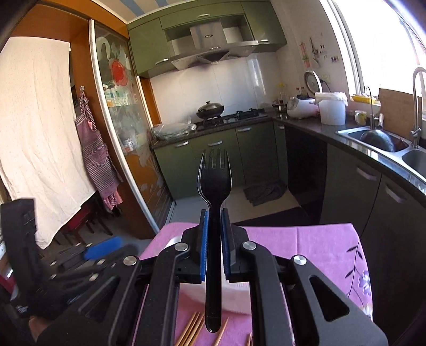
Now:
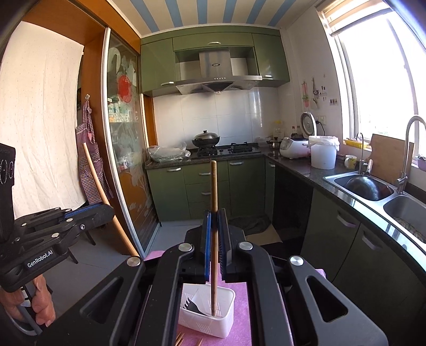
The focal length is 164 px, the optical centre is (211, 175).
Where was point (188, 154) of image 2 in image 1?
[194, 127]
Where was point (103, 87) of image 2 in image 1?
[97, 76]
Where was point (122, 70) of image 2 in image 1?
[114, 57]
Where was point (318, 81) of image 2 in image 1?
[316, 41]
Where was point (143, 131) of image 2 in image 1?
[145, 111]
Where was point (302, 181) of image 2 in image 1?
[315, 137]
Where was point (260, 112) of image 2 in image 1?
[261, 77]
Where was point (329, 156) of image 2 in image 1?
[338, 112]
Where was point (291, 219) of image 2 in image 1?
[307, 180]
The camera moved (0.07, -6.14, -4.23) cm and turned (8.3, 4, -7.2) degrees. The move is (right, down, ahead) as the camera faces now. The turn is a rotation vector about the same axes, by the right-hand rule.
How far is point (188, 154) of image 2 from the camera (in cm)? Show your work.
Same point in image 1: (194, 127)
Lens distortion: small
Corrected for the turn = (194, 127) rotated by (-8.3, -4, 7.2) degrees = (188, 149)
Shift in y = 149 − 154 = -5 px, too small to triangulate
Estimated depth ≈ 178.2 cm
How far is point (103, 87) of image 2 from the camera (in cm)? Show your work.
Same point in image 1: (97, 76)
Lens distortion: too large to triangulate
Estimated depth ≈ 88.6 cm
